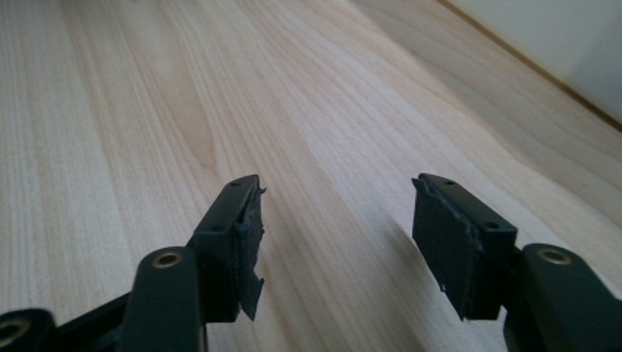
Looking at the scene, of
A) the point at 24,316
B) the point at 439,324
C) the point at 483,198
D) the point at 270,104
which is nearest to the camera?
the point at 24,316

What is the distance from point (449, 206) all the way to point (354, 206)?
47 millimetres

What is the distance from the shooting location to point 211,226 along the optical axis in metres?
0.067

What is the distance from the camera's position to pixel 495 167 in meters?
0.124

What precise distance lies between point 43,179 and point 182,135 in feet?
0.195

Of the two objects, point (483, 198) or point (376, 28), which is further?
point (376, 28)

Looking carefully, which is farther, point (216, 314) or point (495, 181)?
point (495, 181)

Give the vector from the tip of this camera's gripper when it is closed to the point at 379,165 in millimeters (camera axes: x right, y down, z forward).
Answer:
(19, -11, 15)

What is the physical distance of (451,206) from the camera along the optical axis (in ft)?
0.245

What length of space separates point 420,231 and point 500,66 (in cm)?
10.7

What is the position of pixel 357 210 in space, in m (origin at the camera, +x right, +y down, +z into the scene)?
(0.017, 0.013, 0.118)

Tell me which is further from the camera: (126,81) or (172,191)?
(126,81)

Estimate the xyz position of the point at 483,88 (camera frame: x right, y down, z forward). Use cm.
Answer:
(7.9, -4.0, 14.5)

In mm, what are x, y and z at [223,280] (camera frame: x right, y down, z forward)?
(-18, 22, 67)

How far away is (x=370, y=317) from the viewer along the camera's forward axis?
0.326ft

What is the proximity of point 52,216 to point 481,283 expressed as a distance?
0.487 ft

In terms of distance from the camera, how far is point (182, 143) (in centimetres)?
13.8

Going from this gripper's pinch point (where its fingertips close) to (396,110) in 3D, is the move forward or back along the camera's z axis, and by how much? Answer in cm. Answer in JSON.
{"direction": "forward", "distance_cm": 2.9}

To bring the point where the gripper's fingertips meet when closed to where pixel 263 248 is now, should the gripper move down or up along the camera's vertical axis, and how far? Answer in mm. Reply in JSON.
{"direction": "down", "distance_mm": 19}

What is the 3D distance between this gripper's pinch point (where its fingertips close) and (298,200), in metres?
0.016

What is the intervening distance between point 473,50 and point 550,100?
0.043 meters

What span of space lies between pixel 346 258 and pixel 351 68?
94 millimetres

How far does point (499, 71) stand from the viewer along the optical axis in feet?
0.494

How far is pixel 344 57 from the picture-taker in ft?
0.527

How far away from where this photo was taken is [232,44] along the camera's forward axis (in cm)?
17.0

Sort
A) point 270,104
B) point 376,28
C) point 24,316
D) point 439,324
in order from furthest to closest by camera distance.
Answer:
point 376,28 → point 270,104 → point 439,324 → point 24,316

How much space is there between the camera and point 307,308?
10.2cm
